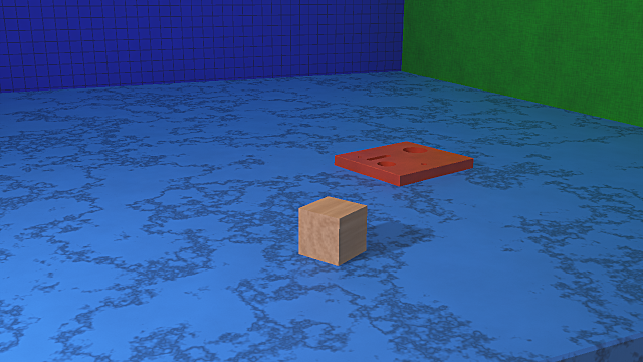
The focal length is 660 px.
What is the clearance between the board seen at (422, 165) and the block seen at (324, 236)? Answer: Around 17.5 centimetres.
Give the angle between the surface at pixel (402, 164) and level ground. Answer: Around 0°.
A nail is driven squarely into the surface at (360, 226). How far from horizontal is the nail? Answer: Around 0°.
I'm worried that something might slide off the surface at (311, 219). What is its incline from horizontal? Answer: Around 90°.
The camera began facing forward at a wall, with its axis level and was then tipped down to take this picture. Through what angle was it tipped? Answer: Around 17°.
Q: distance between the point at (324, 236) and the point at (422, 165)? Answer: Around 27.0 centimetres.
